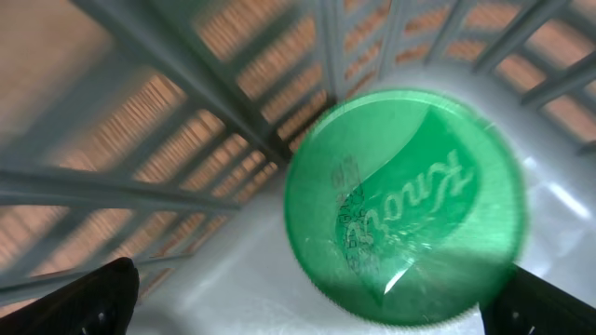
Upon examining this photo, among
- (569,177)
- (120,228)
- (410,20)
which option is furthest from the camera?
(569,177)

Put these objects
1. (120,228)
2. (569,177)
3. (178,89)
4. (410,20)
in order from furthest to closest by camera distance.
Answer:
(569,177), (410,20), (120,228), (178,89)

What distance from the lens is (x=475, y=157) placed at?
79mm

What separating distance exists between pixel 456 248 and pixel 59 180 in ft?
0.310

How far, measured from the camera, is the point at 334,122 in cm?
8.8

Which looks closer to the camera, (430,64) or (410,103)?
(410,103)

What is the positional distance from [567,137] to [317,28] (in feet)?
0.451

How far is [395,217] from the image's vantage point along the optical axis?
0.273ft

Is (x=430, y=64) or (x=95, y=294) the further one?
(x=430, y=64)

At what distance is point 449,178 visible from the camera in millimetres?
81

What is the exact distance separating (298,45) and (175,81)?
0.036m

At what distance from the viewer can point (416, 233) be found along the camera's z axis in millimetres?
82

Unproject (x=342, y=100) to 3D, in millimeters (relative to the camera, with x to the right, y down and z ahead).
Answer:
(20, -32, 143)

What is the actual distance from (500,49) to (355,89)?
0.065 metres

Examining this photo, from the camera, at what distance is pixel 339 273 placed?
8.4 centimetres

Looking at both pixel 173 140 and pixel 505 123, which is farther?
pixel 505 123

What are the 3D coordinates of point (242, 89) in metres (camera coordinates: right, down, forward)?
(-0.016, -0.021, 0.082)

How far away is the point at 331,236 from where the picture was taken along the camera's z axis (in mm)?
85

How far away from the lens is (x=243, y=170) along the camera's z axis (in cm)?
12.6

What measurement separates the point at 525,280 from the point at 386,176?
41mm

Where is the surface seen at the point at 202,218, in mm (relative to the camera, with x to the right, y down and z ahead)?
(-43, 22, 135)

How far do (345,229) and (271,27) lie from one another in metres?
0.056

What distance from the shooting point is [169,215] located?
10.9cm
